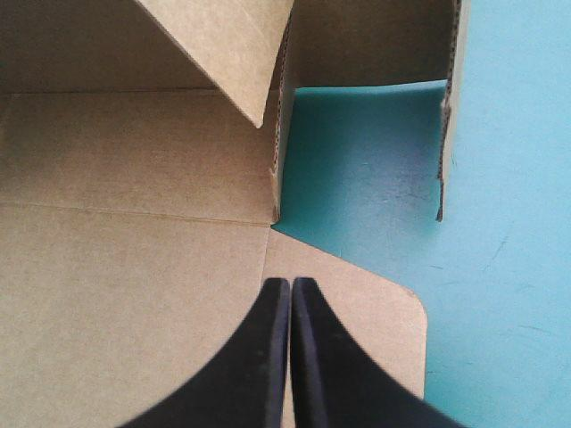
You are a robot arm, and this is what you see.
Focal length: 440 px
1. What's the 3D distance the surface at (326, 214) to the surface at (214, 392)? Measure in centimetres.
21.2
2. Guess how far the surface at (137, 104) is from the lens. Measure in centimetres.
33.6
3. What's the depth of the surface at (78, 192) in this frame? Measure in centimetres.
32.5
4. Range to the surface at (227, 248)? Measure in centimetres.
28.4
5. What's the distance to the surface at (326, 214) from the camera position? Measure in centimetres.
27.5
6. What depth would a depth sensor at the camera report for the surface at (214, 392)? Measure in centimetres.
6.8
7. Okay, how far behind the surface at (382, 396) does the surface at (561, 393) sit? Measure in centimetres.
15.0
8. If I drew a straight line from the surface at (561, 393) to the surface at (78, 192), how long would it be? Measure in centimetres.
32.2
